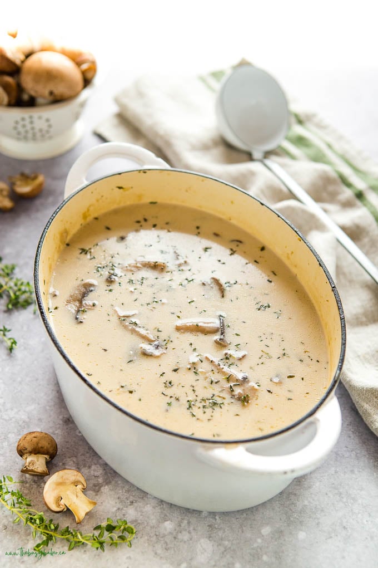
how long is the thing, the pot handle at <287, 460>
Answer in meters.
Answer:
~0.104 m.
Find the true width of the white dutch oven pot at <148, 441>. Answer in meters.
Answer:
~0.240 m.
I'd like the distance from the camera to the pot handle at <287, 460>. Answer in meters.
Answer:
~0.670 m.
